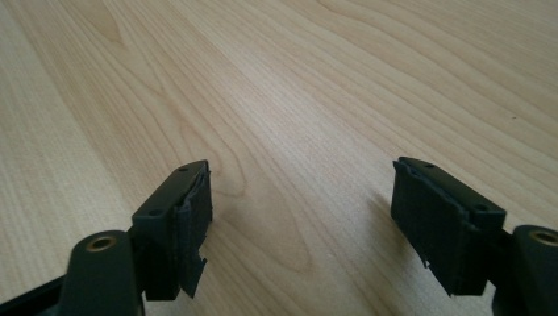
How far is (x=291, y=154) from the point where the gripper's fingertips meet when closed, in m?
0.01

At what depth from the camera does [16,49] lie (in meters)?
0.16

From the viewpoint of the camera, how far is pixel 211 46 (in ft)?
0.52

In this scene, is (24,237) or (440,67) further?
(440,67)

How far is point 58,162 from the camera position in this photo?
0.408 ft

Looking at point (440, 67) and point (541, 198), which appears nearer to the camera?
point (541, 198)

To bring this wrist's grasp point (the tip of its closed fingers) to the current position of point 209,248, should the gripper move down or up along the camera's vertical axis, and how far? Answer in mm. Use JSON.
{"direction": "down", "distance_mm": 27}

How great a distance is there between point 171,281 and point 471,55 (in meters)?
0.17

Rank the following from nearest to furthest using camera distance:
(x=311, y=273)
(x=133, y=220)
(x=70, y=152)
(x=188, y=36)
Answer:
1. (x=133, y=220)
2. (x=311, y=273)
3. (x=70, y=152)
4. (x=188, y=36)

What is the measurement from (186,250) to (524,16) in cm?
21.6

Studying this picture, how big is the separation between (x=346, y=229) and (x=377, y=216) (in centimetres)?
1.3

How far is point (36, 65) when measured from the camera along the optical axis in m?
0.15

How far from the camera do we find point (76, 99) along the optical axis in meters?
0.14

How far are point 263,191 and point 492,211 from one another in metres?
0.07

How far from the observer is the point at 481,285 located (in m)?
0.07

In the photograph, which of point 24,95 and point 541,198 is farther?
point 24,95

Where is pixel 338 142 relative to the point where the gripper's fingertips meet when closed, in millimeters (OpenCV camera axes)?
(18, -13, 13)

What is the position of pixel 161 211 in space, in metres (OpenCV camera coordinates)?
(-0.026, 0.012, 0.064)

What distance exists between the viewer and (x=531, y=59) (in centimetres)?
14.7

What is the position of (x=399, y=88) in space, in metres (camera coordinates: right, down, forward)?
(0.059, -0.034, 0.139)

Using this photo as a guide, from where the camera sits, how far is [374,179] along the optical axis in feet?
0.38

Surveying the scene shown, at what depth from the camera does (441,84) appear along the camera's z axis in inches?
5.52

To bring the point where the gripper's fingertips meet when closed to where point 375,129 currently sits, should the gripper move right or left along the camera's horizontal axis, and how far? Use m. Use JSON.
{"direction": "right", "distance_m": 0.035}

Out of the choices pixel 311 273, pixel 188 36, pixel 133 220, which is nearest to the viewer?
pixel 133 220

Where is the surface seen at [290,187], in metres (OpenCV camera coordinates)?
(0.005, 0.012, 0.116)

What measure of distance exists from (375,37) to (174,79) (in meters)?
0.11

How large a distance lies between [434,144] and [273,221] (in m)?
0.08
